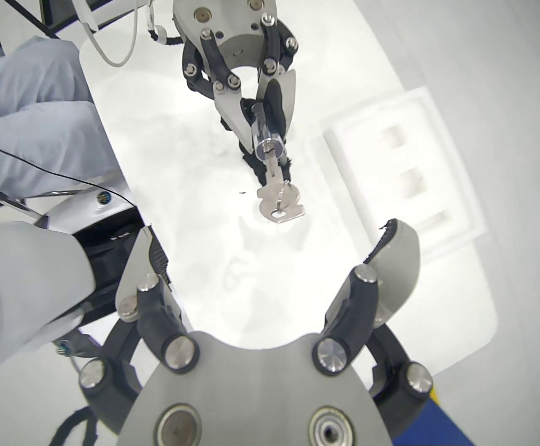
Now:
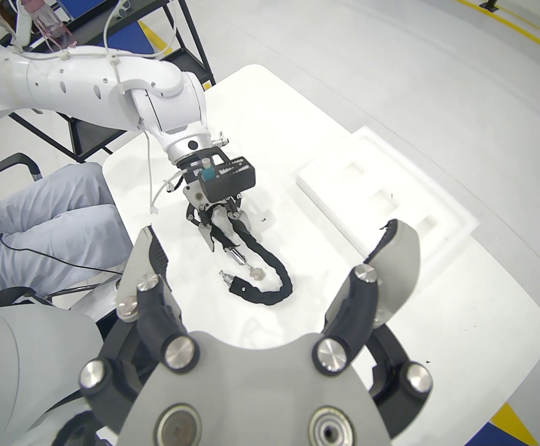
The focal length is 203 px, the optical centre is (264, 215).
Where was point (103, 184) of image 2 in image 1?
[79, 75]
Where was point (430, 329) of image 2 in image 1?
[402, 306]
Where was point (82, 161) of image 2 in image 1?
[53, 35]
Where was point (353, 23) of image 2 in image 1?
out of view
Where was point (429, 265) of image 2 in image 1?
[427, 256]
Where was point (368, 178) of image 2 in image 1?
[405, 151]
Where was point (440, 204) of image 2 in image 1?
[462, 201]
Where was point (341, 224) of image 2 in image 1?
[360, 197]
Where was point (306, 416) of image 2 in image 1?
on the gripper
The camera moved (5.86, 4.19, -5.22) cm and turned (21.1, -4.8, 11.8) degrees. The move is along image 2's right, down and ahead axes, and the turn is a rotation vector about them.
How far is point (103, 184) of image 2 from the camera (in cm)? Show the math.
In image 1: (79, 75)
Lens distortion: too large to triangulate
Estimated depth ≈ 76.8 cm
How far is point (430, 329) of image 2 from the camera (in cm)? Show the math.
In image 1: (402, 306)
Lens distortion: too large to triangulate
Estimated depth ≈ 34.5 cm
